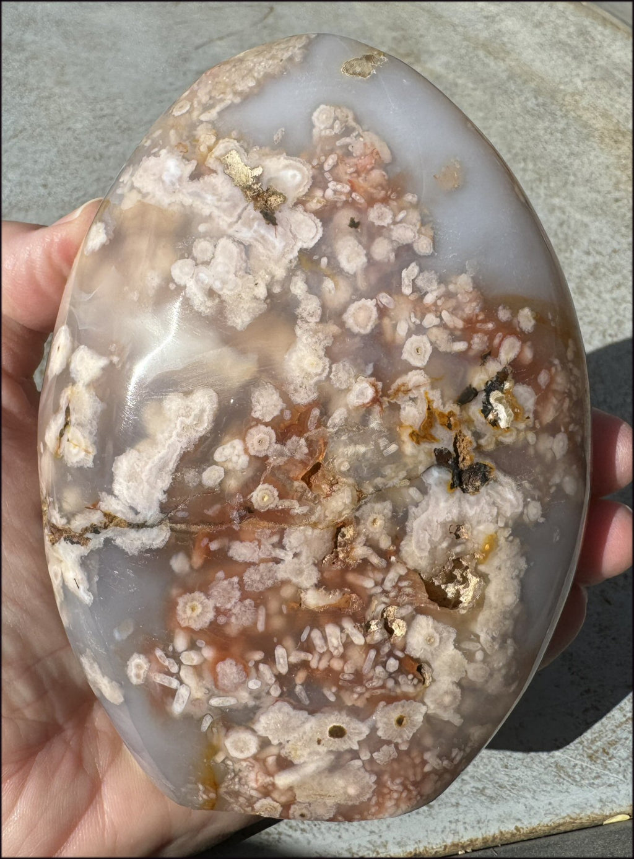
Prompt: Under 0.5 meters from the camera, the polished agate stone?
Response: Yes

Prompt: what depth is point column 538, row 510 at
No need to be exact. Answer in a sentence.
Response: Point column 538, row 510 lies at roughly 0.23 meters from the camera.

Prompt: Say the depth of point column 70, row 542. No need to be exact. Answer in a sentence.
Response: In this image, the depth of point column 70, row 542 is roughly 0.23 meters.

Prompt: So how far away from us is point column 84, row 561 in this picture? No need to be exact. Answer in a sentence.
Response: The photo places point column 84, row 561 at a depth of 0.23 meters.

Prompt: For this image, determine the depth of point column 130, row 637. No need to be exact. Answer in a sentence.
Response: The z-distance from the camera to point column 130, row 637 is 0.23 meters.

